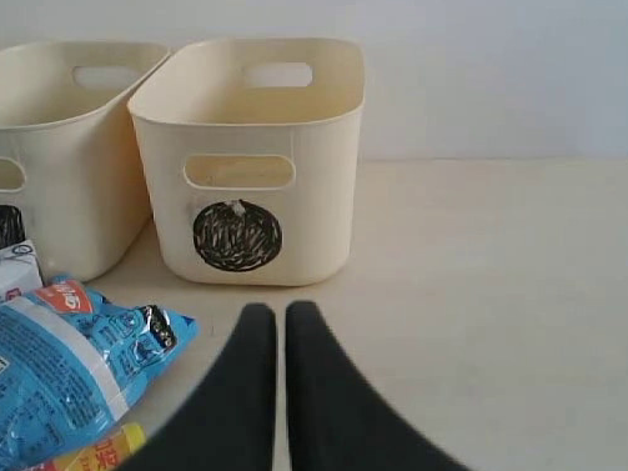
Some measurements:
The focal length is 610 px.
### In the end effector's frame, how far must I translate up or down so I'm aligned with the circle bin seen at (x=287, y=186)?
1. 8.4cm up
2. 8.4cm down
2

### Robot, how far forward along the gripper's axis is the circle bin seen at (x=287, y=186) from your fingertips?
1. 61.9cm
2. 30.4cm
2

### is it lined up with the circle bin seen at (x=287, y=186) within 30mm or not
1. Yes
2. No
2

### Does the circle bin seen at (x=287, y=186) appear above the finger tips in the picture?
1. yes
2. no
1

